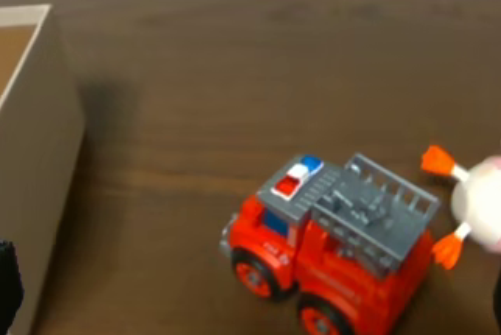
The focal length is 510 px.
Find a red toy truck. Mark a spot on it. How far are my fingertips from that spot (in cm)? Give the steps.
Where the fingertips would meet: pixel (249, 285), depth ≈ 9.5 cm
Red toy truck: pixel (325, 234), depth ≈ 21.9 cm
Forward = object depth − fingertip depth = 21.9 − 9.5 = 12.4 cm
Right of the fingertips ≈ 3.3 cm
Down from the fingertips ≈ 2.4 cm
Total distance = √(forward² + right² + down²) = √(12.4² + 3.3² + 2.4²) = 13.1 cm
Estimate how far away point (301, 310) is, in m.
0.242
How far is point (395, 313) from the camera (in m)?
0.226
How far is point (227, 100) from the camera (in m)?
0.410
